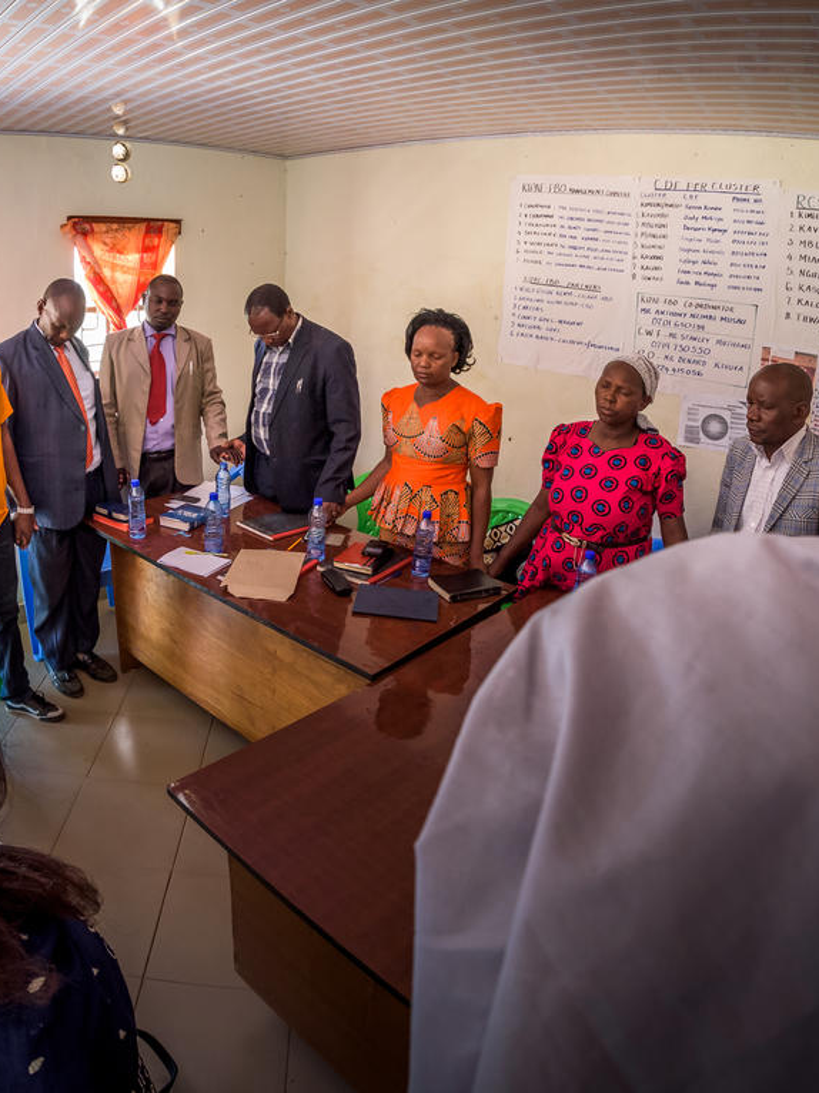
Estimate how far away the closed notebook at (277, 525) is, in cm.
359.4
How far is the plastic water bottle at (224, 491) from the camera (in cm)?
371.5
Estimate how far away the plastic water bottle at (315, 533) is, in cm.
329.1
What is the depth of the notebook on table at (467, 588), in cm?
297.3
